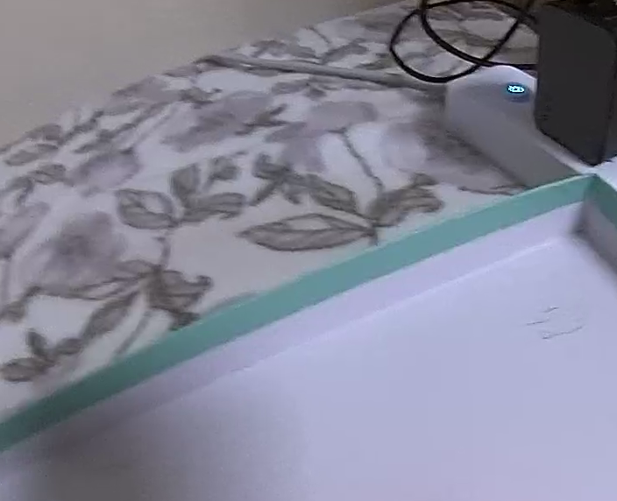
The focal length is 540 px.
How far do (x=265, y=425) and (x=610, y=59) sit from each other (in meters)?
0.184

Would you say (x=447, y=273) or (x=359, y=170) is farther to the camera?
(x=359, y=170)

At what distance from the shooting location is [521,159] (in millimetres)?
240

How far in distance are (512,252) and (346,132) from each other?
0.416ft

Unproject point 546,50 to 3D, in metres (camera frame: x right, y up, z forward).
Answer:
(0.093, 0.087, 0.196)

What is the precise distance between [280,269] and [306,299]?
4.8cm

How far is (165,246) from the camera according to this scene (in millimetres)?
265

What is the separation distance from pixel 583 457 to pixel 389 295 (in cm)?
9.2

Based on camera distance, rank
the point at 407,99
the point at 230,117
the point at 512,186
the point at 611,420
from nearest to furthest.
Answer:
the point at 611,420, the point at 512,186, the point at 407,99, the point at 230,117

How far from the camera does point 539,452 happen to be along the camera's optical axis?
0.151 meters

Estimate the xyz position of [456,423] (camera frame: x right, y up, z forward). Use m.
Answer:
(0.049, -0.055, 0.165)

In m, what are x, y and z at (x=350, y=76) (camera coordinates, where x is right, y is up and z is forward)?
(0.026, 0.118, 0.348)

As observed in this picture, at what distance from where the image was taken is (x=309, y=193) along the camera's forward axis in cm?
26.8

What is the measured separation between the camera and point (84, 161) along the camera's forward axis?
1.163 feet

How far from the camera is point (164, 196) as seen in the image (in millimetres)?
294

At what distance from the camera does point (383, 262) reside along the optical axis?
193 mm

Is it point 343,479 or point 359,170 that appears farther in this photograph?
point 359,170

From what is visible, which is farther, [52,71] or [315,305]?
[52,71]

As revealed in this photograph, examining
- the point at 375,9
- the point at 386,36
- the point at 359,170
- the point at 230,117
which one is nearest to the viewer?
the point at 359,170

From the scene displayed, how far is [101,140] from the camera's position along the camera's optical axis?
371 millimetres

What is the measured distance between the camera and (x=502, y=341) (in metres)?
0.184

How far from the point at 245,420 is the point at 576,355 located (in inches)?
4.76

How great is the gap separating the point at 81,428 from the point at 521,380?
0.163m
